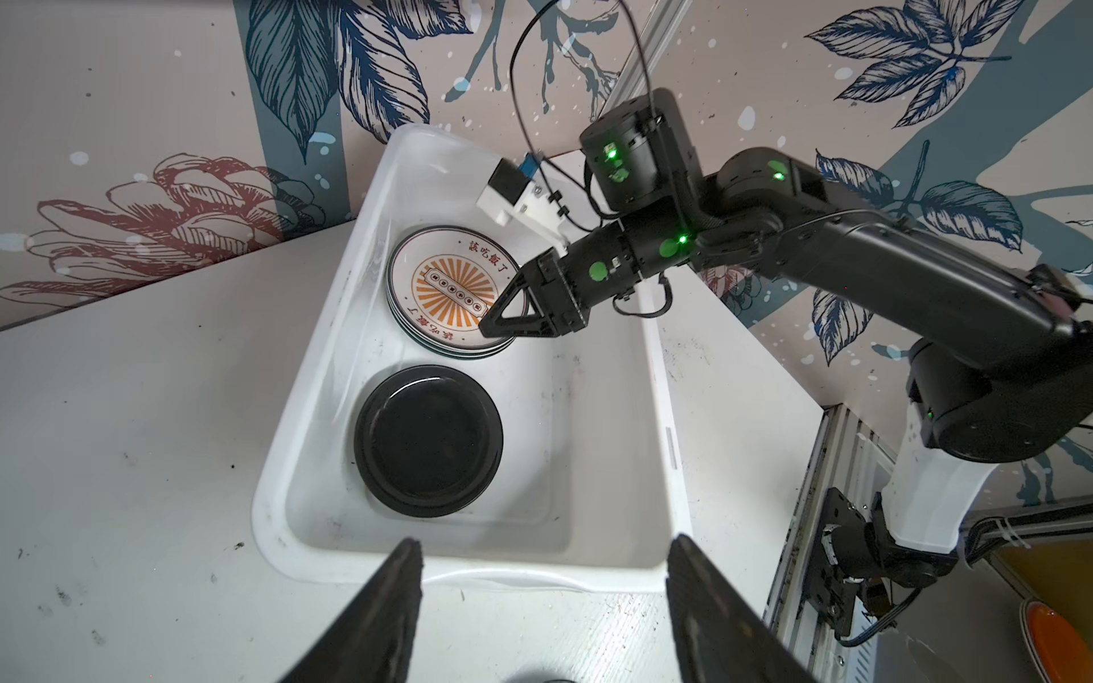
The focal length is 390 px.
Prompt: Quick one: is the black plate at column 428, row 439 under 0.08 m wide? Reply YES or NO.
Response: NO

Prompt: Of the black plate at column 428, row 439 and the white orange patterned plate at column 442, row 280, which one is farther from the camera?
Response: The white orange patterned plate lies farther out.

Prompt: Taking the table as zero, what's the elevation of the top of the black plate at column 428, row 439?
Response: It reaches 0.022 m.

